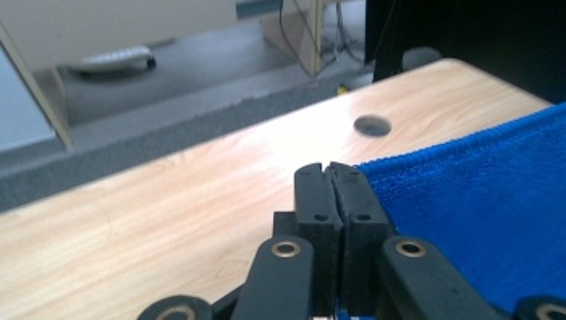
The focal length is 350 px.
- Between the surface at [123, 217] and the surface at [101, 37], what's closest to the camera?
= surface at [123, 217]
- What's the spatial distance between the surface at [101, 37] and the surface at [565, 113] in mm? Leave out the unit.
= 1413
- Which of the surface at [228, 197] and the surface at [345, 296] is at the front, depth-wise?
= surface at [345, 296]
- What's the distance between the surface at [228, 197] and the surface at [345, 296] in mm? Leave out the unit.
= 309
